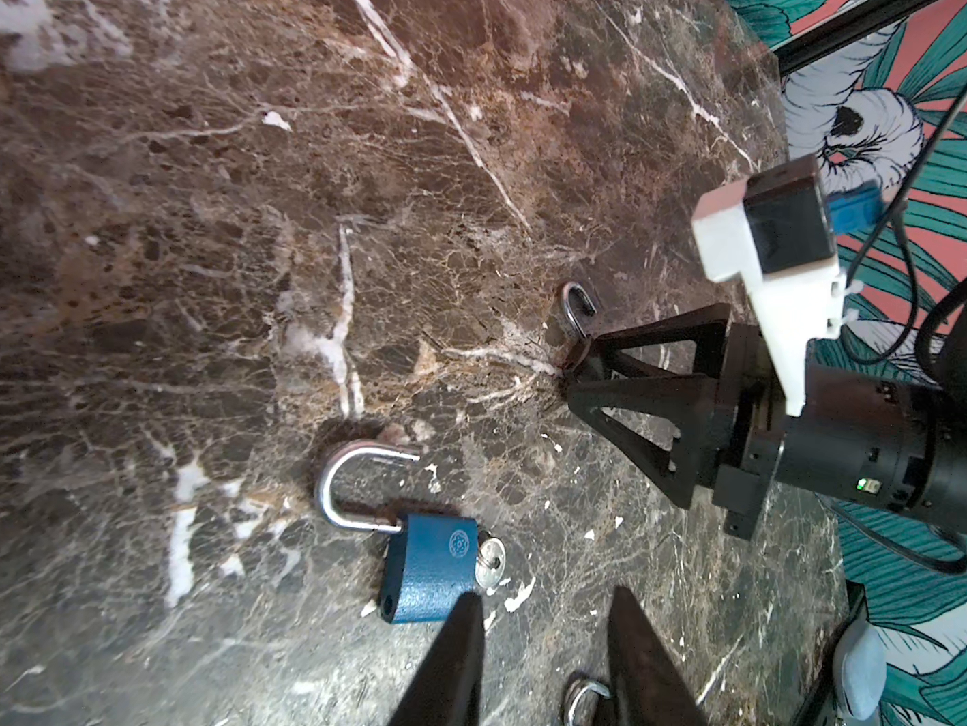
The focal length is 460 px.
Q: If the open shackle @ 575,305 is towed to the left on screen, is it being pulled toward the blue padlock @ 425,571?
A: yes
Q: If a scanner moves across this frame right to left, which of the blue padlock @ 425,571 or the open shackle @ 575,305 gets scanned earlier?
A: the open shackle
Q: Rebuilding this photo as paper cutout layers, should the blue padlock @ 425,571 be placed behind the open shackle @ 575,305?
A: no
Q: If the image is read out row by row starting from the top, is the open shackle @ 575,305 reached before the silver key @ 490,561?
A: yes
